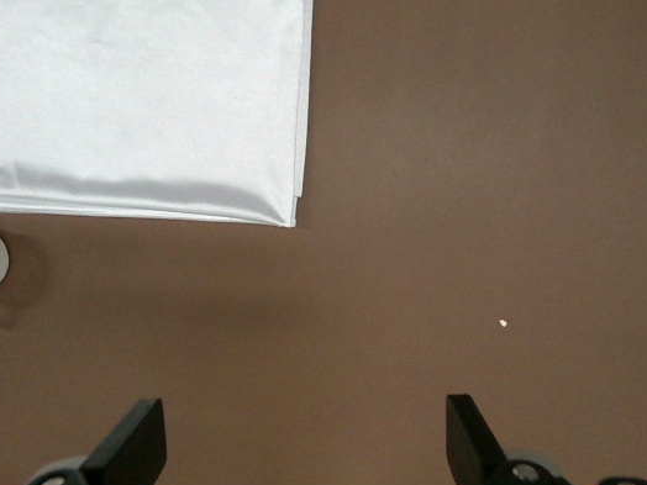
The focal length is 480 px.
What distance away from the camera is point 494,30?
0.573 m

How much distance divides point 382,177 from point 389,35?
0.174 metres

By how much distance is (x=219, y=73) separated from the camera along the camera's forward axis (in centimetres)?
58.4

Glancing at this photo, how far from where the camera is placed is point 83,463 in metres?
0.116

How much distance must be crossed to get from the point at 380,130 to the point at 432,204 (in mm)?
113

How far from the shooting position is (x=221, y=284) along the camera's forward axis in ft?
2.012

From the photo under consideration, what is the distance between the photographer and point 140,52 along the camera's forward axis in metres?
0.583

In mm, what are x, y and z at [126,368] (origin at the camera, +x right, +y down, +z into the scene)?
(-254, 163, 627)

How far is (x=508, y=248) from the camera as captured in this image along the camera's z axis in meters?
0.601

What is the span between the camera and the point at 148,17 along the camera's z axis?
57.8 centimetres

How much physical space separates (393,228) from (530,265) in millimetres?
183

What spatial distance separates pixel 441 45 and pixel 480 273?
0.952ft

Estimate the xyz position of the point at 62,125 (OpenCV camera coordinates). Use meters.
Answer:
(-0.322, -0.145, 0.593)

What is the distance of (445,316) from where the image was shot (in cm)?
61.2

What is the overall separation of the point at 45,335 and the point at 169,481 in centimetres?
25.2

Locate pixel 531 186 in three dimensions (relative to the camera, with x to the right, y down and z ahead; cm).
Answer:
(26.3, -7.0, 59.3)

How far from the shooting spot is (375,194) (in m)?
0.598

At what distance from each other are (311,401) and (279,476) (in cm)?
11.2
